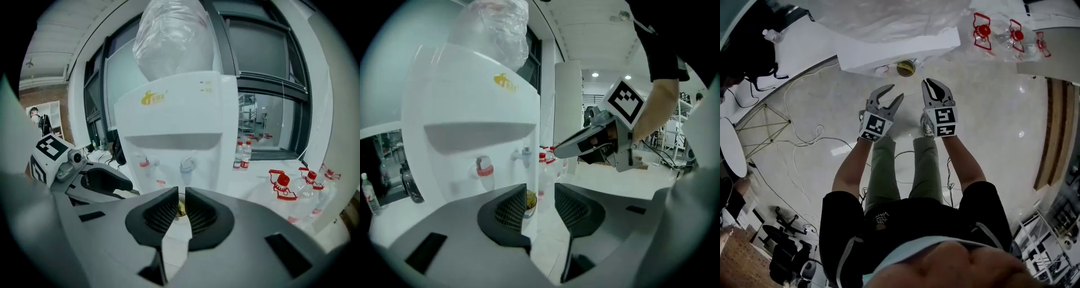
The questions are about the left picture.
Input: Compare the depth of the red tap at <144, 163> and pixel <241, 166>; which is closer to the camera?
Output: The red tap at <144, 163>.
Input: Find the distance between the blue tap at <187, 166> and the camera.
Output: 21.5 cm.
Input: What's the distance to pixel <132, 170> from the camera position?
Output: 26.9 cm.
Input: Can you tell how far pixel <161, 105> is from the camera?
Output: 15.2 cm.
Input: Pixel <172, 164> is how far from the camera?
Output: 23.6 cm.
